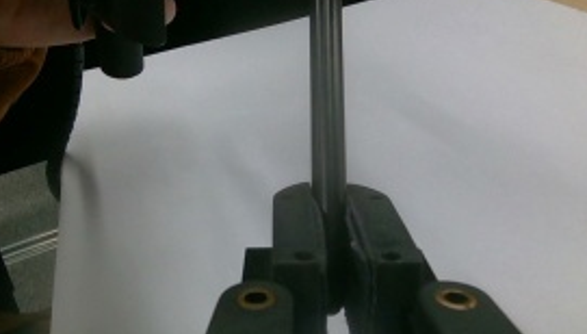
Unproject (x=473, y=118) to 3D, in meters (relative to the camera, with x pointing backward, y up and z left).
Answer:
(-0.343, 0.035, -0.129)

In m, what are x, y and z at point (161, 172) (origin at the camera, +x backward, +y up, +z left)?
(-0.341, -0.004, 0.096)

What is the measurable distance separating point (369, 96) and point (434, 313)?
13.25 inches

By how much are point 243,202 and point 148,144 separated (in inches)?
4.87

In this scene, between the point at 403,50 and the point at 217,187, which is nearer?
the point at 217,187

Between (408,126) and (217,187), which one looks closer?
(217,187)

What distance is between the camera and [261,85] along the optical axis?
17.22 inches

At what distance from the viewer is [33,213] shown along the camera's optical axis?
1438 millimetres

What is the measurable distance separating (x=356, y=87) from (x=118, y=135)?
20.7 cm

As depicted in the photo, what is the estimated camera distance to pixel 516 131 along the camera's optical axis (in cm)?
32.4

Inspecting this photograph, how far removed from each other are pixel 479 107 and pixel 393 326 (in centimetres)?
31.2

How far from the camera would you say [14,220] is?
1426 millimetres

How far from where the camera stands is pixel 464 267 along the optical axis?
0.233 meters

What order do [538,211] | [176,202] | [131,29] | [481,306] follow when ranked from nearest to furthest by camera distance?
[481,306] < [131,29] < [538,211] < [176,202]

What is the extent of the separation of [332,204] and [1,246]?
151.8cm

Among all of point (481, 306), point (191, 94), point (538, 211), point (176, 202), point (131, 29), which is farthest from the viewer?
point (191, 94)

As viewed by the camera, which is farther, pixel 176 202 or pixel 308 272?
pixel 176 202

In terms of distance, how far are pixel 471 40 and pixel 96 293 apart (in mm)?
391

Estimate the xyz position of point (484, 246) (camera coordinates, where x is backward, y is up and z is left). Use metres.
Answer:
(-0.243, -0.041, -0.099)

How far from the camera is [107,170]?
0.355 m

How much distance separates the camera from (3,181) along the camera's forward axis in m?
1.626

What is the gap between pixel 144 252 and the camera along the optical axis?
274 millimetres

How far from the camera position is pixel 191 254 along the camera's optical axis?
26.7 cm
